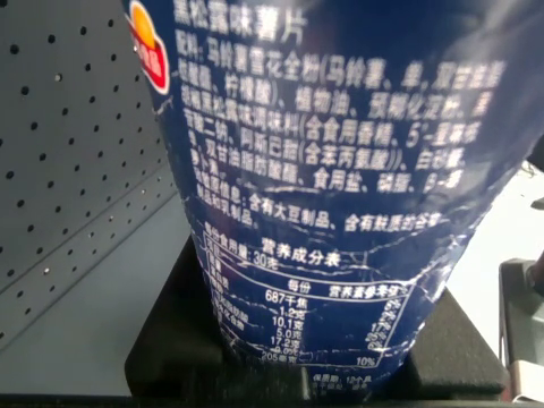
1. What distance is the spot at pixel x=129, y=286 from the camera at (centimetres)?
34.3 centimetres
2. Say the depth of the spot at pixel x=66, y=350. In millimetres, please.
289 millimetres
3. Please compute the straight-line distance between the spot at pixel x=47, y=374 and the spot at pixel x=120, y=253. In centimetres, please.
12.4 centimetres
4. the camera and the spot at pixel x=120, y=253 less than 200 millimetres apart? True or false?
false
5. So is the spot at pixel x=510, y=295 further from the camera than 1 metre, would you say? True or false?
false
